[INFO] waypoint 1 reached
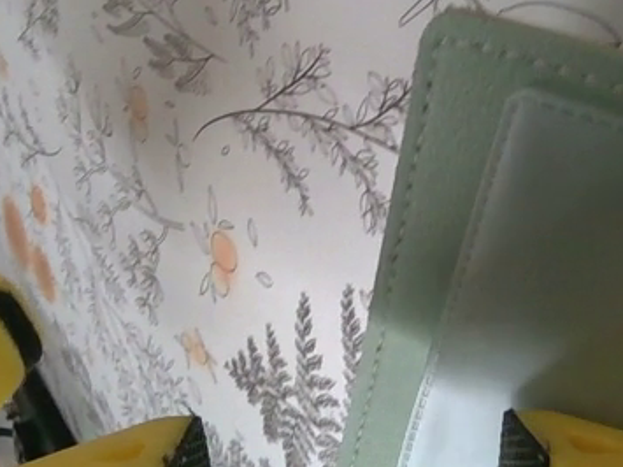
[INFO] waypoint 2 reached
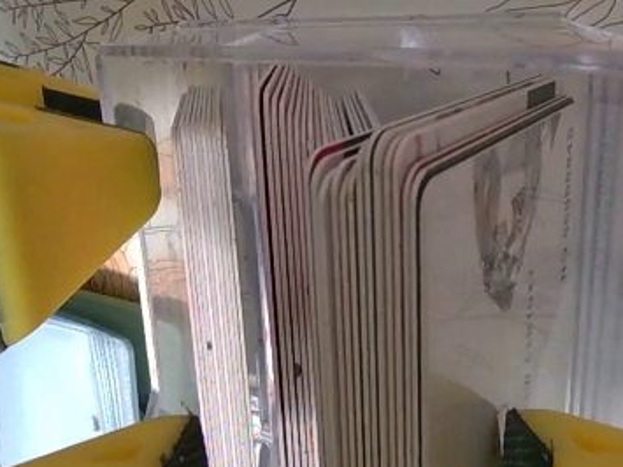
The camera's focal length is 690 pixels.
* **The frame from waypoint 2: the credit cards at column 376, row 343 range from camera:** 8.8 centimetres
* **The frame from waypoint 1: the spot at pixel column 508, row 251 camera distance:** 10.0 centimetres
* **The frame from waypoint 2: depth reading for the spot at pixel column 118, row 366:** 19.8 centimetres
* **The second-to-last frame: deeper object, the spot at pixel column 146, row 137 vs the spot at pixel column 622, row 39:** The spot at pixel column 146, row 137
